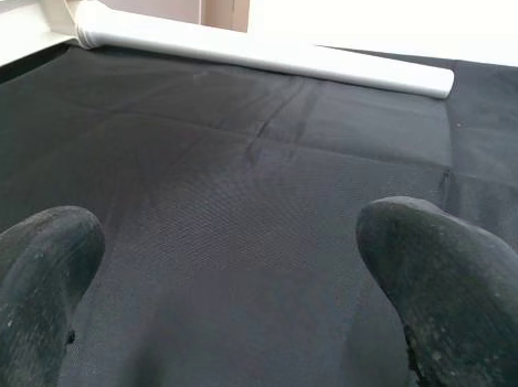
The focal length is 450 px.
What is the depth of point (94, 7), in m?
0.482
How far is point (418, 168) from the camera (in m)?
0.270
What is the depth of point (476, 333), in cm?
6.5
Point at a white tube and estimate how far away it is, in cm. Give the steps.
Position in the image: (103, 27)
Edges: (76, 22), (452, 76)
Size in the image = √((452 − 76)² + (76 − 22)²) = 380 px
Actual size ≈ 37.2 cm
Depth = focal length × actual size / size in the image = 450 × 37.2 / 380 = 44.1 cm
